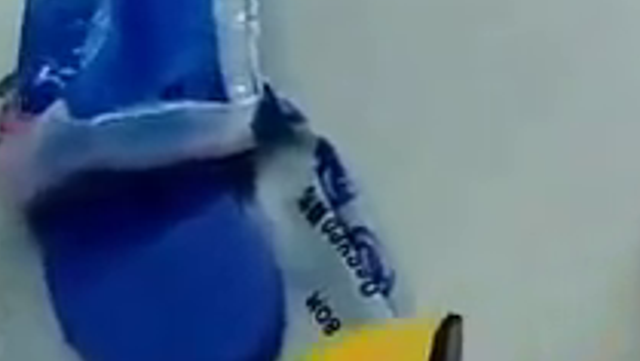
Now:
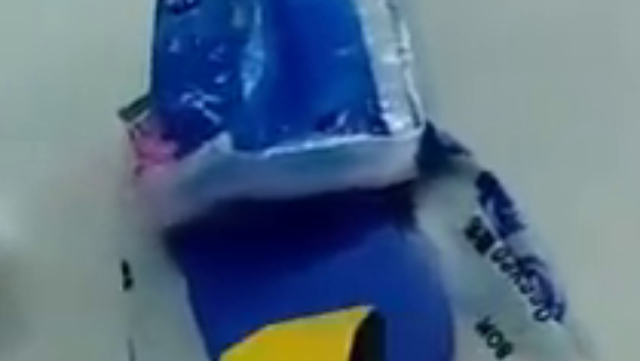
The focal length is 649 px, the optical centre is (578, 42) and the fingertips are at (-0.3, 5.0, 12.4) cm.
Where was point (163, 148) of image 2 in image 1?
[20, 120]
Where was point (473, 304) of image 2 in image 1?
[304, 278]
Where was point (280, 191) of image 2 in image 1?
[129, 162]
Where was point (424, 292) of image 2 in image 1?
[257, 264]
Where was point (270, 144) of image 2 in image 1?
[103, 111]
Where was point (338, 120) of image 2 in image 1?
[182, 89]
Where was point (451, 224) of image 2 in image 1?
[287, 195]
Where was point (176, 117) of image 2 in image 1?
[34, 90]
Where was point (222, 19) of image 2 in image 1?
out of view
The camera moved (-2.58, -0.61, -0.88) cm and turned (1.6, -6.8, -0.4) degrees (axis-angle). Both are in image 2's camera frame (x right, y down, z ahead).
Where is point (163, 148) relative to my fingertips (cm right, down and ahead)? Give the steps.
Same point in image 1: (20, 120)
Lens distortion: too large to triangulate
Depth by eye ≈ 18.3 cm
Right of the camera ≈ -13.9 cm
Down from the camera ≈ 3.6 cm
From the fingertips = (right, down, depth) - fingertips = (-13.9, 3.6, 18.3) - (-0.3, 5.0, 12.4) = (-13.6, -1.4, 5.9) cm
Is that point where the fingertips would close? no
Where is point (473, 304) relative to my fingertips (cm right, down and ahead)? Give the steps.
Same point in image 1: (304, 278)
Lens distortion: too large to triangulate
Depth by eye ≈ 16.9 cm
Right of the camera ≈ -2.9 cm
Down from the camera ≈ 7.3 cm
From the fingertips = (right, down, depth) - fingertips = (-2.9, 7.3, 16.9) - (-0.3, 5.0, 12.4) = (-2.6, 2.3, 4.5) cm
Is that point where the fingertips would close? no
